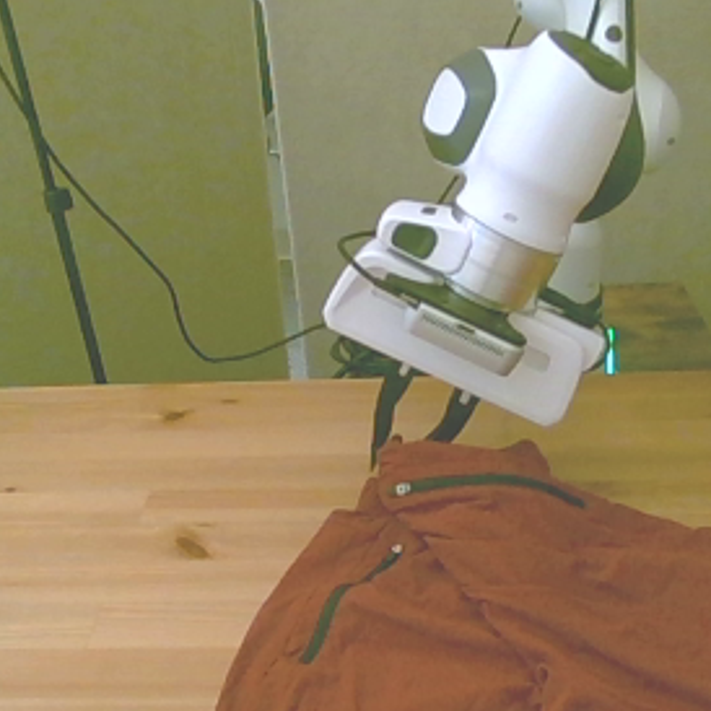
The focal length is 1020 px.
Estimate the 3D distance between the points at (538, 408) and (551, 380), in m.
0.025
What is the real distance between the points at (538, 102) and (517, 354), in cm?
18.2
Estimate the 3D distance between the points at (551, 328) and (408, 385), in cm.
11.9
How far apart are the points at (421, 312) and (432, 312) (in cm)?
0.8
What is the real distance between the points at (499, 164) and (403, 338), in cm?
14.8
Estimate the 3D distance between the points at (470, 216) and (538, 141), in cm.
7.2
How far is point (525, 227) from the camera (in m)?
0.696
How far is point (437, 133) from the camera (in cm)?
73.9
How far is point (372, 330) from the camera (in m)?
0.765
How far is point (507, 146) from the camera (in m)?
0.681
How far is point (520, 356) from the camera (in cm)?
76.1
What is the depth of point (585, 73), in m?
0.656
